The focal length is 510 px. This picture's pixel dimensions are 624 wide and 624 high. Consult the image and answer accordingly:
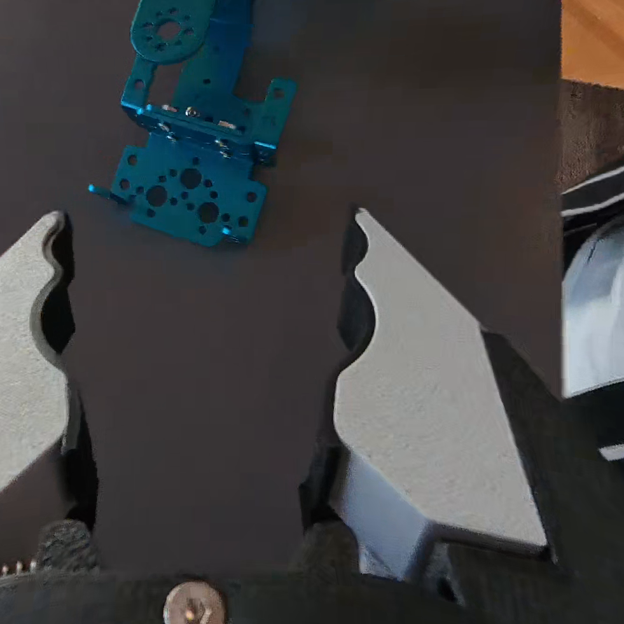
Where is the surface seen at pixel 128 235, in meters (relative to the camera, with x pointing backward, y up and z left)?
(-0.185, 0.030, 0.072)

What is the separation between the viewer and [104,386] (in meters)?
0.168

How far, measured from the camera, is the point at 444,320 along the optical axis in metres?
0.099

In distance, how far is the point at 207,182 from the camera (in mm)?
188

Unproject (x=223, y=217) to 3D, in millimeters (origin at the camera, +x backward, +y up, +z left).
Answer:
(-189, 37, 36)

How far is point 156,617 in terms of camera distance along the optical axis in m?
0.052

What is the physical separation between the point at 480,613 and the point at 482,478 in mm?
17

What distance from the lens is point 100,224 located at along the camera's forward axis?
0.605 ft

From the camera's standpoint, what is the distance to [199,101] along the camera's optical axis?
0.652 ft

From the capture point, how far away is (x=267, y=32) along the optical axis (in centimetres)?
22.6

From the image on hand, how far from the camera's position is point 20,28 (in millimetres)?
205

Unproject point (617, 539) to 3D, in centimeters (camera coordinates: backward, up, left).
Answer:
(-7.1, -2.5, -3.3)

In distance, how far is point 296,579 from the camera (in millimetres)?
57
